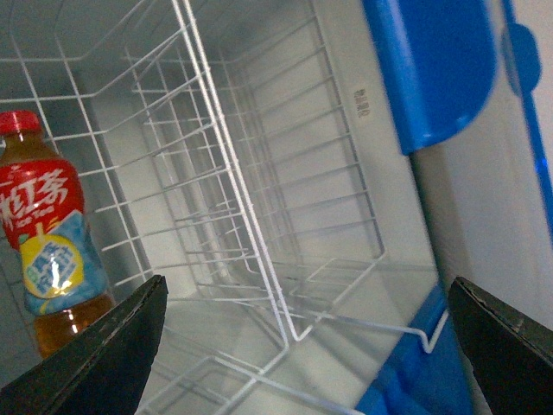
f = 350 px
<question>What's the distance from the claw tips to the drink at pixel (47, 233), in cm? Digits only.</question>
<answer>24.3</answer>
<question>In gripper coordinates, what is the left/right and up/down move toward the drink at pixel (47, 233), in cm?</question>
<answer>18.3 left, then 7.5 down</answer>
